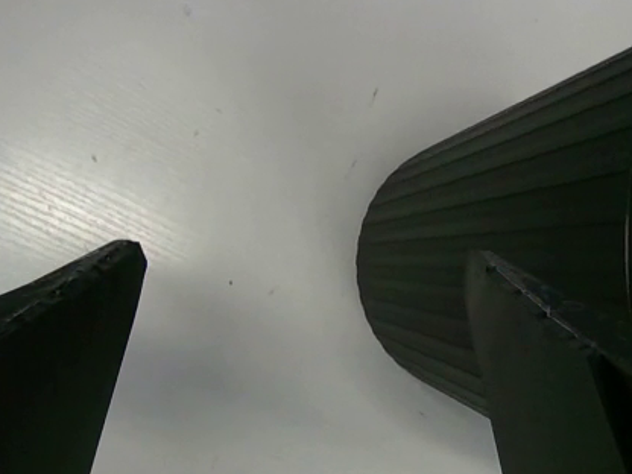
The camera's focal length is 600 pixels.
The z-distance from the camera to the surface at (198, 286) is 38.0 centimetres.
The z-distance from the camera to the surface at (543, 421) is 9.7 centimetres.
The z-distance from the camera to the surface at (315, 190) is 40.9 centimetres.
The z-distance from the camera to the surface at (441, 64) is 44.7 centimetres.
